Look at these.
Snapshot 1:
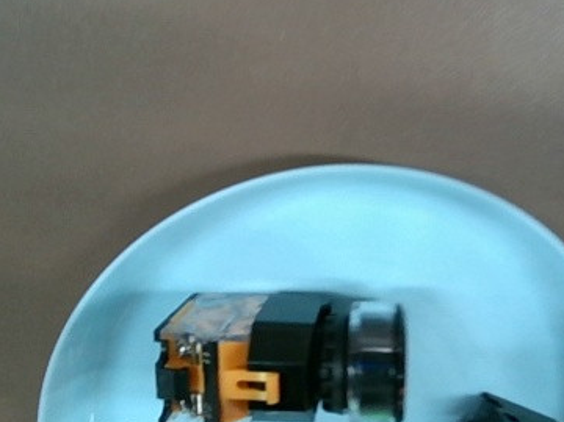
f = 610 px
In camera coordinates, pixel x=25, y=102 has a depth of 182 millimeters.
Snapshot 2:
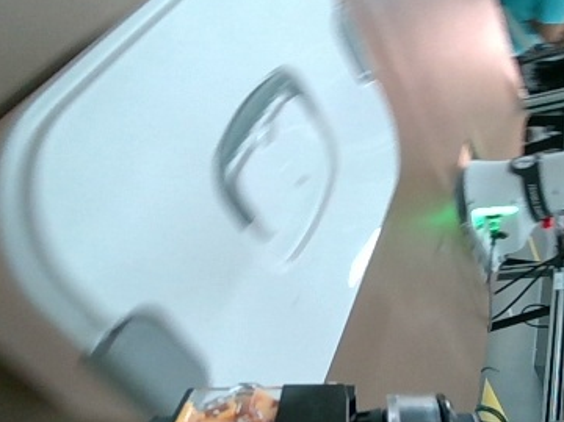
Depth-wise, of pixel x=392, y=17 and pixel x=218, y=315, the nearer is pixel x=218, y=315.
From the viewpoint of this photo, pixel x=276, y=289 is 365 millimeters away.
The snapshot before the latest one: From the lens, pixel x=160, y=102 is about 181 millimeters away.
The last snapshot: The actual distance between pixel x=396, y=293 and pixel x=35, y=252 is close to 664 millimeters.
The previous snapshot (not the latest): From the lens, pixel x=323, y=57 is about 176 millimeters away.
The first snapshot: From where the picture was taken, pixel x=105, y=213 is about 191 millimeters away.
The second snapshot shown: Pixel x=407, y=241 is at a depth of 905 millimeters.
